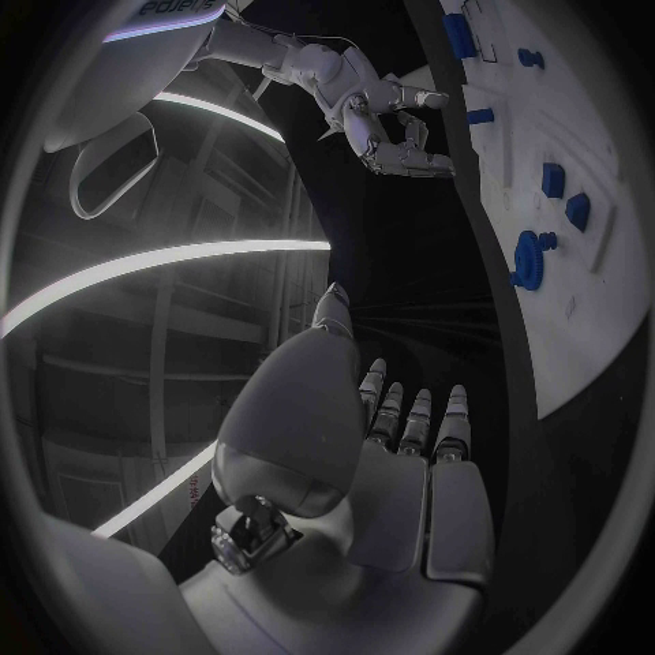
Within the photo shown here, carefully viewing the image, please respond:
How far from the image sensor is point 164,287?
1555mm
